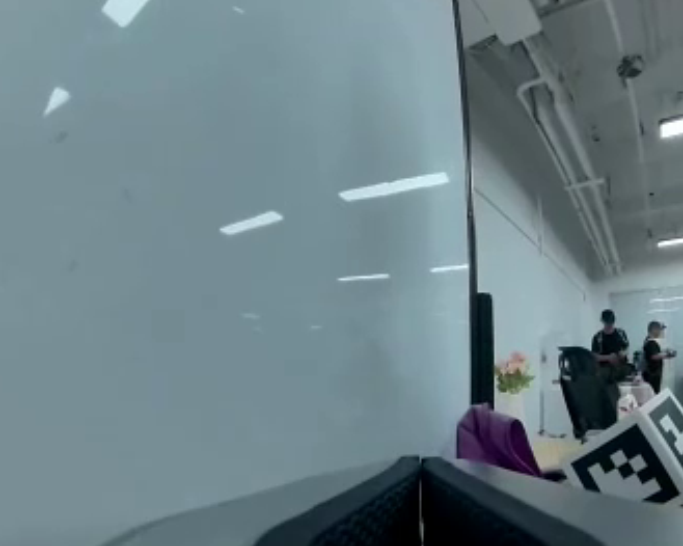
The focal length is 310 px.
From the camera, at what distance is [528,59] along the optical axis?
5.183 feet

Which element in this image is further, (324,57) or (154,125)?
(324,57)

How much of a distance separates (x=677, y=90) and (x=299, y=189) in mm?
3907

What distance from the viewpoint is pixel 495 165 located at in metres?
2.093

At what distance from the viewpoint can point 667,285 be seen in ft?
9.580

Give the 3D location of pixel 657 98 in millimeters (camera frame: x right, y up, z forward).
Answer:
(2932, 1862, 1931)

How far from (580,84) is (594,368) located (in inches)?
105.53

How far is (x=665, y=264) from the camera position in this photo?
2.982 meters

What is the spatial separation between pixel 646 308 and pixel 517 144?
3.215m

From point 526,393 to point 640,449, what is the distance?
227.2cm

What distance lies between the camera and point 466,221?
325 mm

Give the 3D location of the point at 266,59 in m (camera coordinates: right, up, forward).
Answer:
(-0.046, 0.120, 0.166)

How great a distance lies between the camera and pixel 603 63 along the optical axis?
1889 millimetres

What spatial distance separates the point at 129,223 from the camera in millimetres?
117

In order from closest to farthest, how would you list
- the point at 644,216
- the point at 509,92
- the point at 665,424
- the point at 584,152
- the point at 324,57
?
the point at 665,424 → the point at 324,57 → the point at 584,152 → the point at 509,92 → the point at 644,216

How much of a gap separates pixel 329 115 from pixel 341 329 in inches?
5.30

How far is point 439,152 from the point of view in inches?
11.96

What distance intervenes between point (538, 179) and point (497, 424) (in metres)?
3.256

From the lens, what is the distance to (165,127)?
129 mm

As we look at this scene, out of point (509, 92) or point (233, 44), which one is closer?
point (233, 44)

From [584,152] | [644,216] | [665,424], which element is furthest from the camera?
[644,216]

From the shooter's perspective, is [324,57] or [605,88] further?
[605,88]

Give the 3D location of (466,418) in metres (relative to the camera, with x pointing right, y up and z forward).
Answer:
(0.112, -0.136, 0.257)
